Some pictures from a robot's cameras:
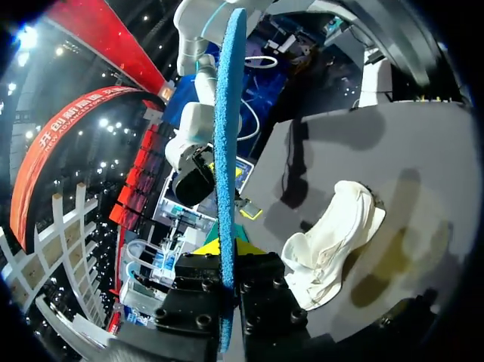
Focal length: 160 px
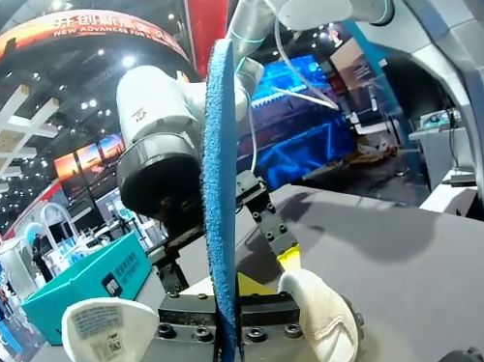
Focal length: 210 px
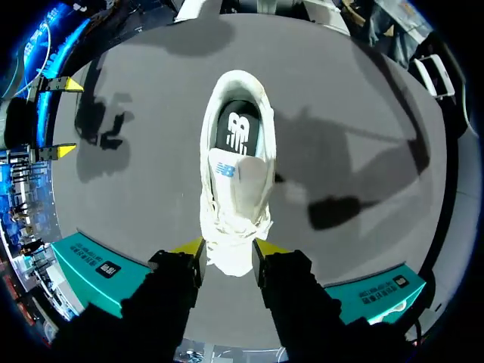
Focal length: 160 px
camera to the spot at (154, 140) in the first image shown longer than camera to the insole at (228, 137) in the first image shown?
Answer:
yes
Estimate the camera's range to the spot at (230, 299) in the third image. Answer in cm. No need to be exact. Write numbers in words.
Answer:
twenty-nine centimetres
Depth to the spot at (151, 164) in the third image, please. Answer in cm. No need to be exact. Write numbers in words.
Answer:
twenty-eight centimetres
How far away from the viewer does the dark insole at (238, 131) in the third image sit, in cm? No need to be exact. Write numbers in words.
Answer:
twenty-one centimetres
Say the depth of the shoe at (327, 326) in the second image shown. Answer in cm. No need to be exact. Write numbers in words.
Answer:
eight centimetres
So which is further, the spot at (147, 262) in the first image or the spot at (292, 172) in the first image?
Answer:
the spot at (147, 262) in the first image
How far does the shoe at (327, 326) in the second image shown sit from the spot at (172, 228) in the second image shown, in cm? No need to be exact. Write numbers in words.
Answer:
sixteen centimetres
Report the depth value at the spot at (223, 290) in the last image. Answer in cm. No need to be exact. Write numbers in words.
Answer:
twenty-nine centimetres
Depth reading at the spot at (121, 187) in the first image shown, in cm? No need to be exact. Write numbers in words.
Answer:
five hundred thirty-three centimetres
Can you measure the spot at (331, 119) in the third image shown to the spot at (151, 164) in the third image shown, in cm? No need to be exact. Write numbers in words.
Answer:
thirty-four centimetres
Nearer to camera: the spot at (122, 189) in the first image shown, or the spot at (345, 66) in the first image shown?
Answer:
the spot at (345, 66) in the first image shown
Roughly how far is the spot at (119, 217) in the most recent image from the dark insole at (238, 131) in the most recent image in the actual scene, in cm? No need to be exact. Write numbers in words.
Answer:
thirty-three centimetres
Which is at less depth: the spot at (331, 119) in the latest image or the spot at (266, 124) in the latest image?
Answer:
the spot at (266, 124) in the latest image
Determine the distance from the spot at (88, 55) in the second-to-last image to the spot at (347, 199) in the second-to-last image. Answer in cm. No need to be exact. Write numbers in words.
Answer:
five hundred thirty-five centimetres
